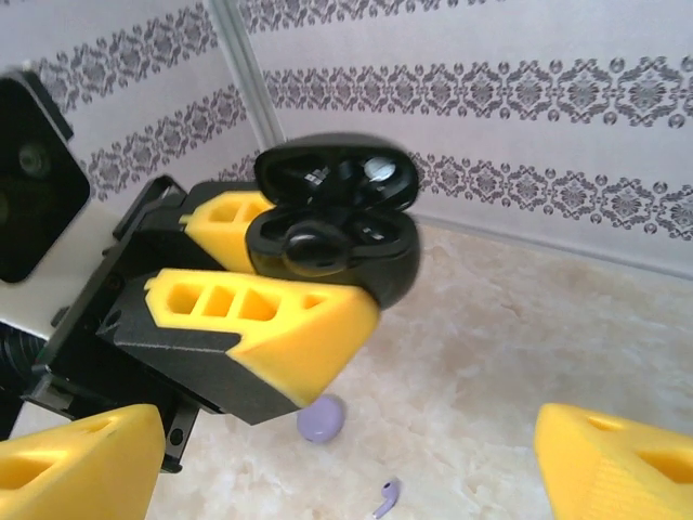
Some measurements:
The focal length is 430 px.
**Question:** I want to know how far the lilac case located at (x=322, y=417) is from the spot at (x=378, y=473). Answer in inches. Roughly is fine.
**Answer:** 3in

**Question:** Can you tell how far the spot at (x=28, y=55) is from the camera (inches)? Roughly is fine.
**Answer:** 22in

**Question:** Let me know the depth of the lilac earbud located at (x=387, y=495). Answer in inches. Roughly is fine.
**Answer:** 15in

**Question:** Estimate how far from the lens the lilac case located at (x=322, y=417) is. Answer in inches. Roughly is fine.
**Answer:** 18in

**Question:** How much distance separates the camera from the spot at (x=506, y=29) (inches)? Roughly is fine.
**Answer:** 19in

